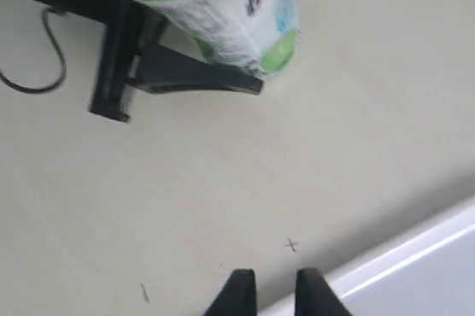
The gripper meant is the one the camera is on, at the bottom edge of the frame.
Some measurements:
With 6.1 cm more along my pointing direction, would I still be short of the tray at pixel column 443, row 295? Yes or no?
yes
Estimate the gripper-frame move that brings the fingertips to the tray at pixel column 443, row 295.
Move 10.2 cm right, 7.7 cm down and 11.3 cm forward.
